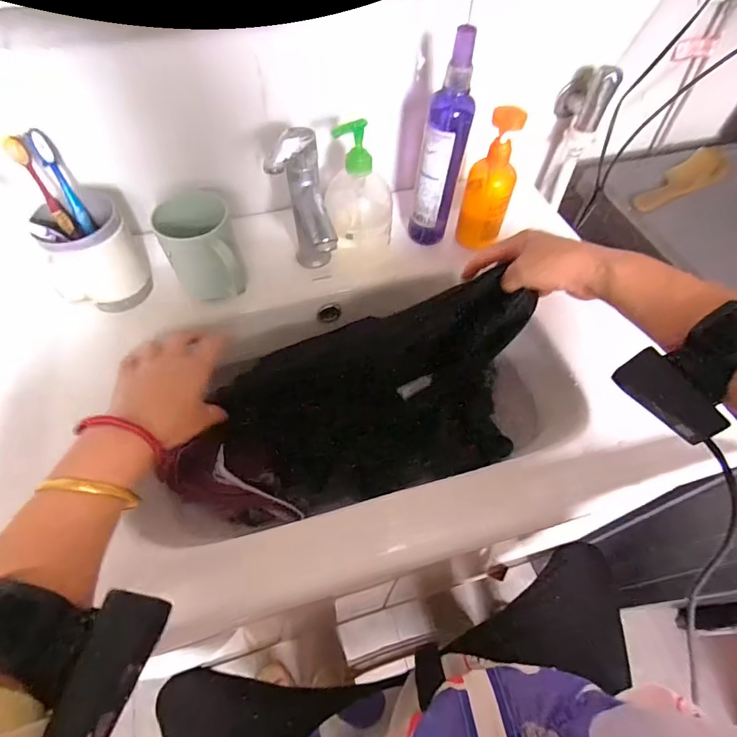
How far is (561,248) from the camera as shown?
0.355 metres

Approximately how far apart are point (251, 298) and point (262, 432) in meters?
0.165

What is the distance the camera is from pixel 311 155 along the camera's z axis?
439 mm

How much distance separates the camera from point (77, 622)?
22.3 centimetres

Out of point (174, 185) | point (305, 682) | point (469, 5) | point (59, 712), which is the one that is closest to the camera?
point (59, 712)

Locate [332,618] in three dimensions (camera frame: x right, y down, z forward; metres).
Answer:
(-0.084, 0.589, 1.003)

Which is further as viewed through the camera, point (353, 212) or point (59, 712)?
point (353, 212)

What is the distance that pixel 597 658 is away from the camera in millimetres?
558

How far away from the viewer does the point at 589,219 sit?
58.6 centimetres

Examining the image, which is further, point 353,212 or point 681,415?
point 353,212

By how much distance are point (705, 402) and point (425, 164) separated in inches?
14.50

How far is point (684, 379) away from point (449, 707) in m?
0.274

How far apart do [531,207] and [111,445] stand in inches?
24.08

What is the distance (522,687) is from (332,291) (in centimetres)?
43.9

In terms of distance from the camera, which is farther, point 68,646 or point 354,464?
point 354,464

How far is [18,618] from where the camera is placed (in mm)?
212

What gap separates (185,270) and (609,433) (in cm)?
48.8

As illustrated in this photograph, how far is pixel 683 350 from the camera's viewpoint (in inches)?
11.51

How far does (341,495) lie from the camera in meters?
0.490

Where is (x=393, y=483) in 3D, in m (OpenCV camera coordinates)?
(0.030, 0.136, 0.504)

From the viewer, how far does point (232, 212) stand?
0.551m

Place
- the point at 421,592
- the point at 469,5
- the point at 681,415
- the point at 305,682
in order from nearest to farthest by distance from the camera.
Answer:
the point at 681,415, the point at 469,5, the point at 305,682, the point at 421,592

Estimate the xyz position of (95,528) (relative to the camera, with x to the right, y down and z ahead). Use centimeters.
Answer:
(-17.4, 10.2, 27.1)
